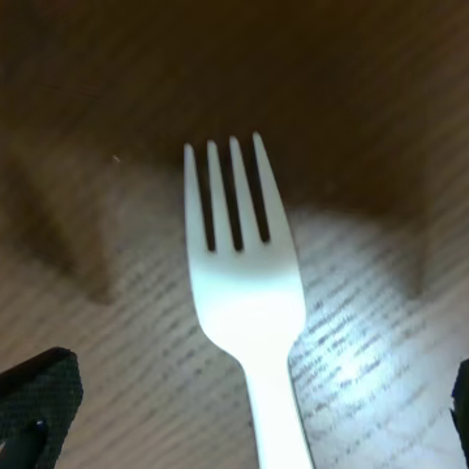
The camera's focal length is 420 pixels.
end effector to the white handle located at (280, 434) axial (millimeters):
16
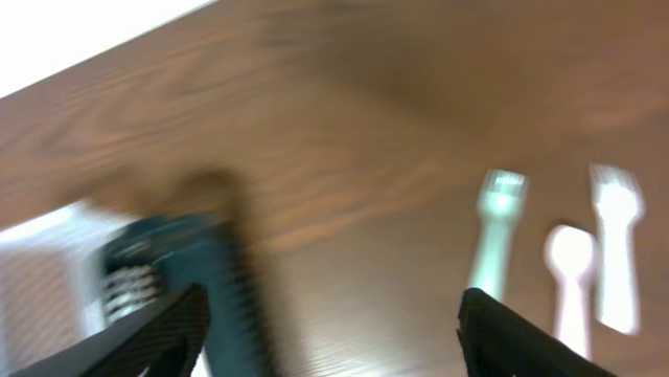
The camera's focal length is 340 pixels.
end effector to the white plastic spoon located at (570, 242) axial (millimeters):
217
